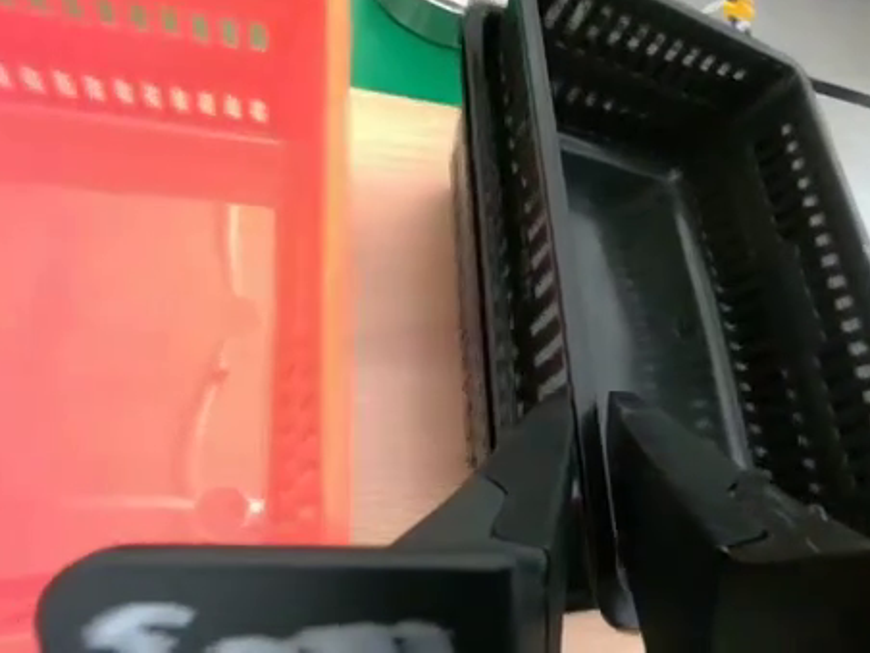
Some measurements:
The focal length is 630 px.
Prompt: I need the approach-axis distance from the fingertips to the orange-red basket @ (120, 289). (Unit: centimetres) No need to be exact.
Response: ~6 centimetres

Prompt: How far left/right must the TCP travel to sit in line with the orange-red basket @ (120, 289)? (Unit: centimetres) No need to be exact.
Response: left: 12 centimetres

